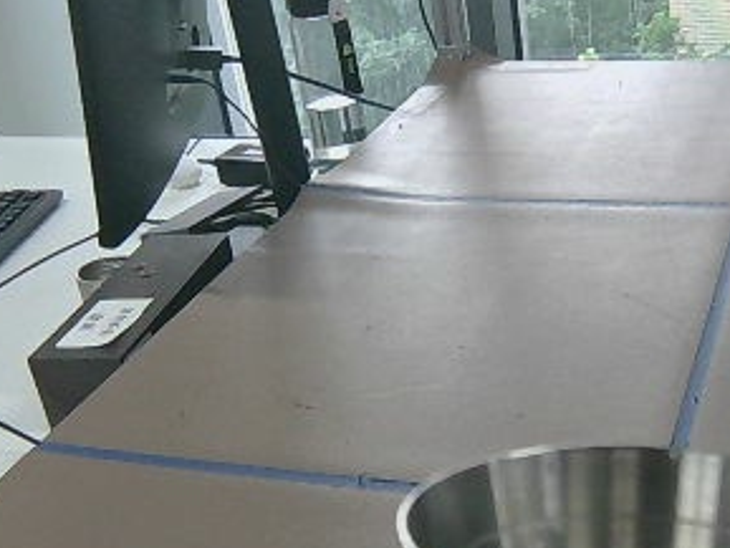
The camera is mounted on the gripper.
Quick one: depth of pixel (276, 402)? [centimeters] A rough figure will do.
Around 77 cm.

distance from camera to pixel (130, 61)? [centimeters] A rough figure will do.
About 99 cm from the camera.

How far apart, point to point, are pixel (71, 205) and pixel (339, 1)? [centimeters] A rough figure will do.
The distance is about 40 cm.

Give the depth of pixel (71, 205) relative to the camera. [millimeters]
Close to 1440 mm.

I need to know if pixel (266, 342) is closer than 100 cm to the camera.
Yes

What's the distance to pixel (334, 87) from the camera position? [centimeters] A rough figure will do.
Roughly 129 cm from the viewpoint.

